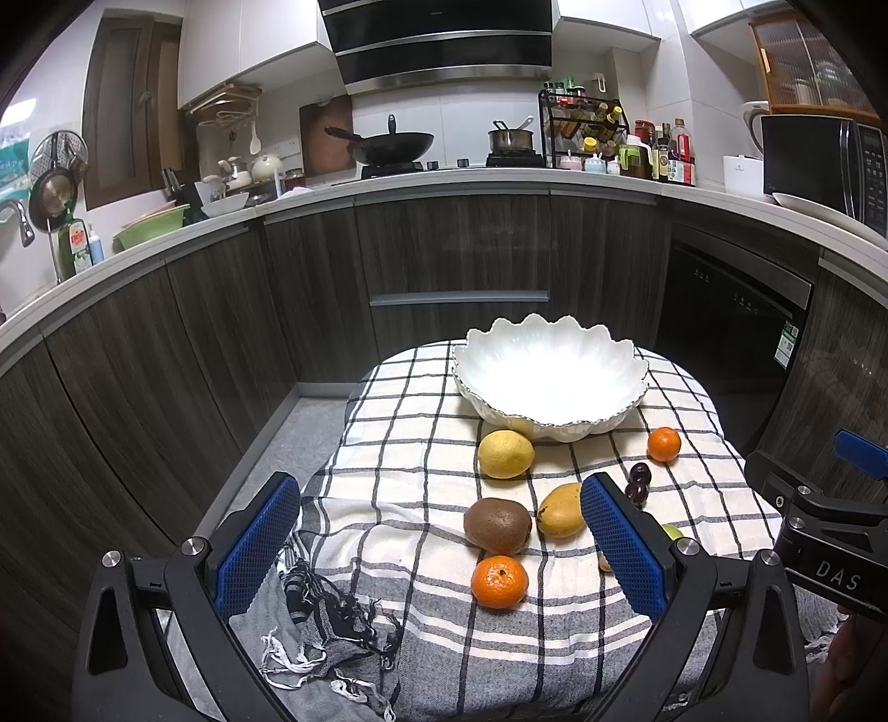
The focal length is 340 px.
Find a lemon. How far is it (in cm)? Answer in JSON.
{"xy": [504, 452], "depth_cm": 34.7}
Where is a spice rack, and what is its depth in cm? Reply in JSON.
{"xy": [569, 119], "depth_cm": 97.2}
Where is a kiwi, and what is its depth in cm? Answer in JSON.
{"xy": [498, 525], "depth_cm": 27.0}
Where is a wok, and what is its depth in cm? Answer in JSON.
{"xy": [389, 149], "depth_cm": 98.4}
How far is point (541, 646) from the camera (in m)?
0.203
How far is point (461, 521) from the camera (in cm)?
32.8
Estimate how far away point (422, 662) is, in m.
0.202
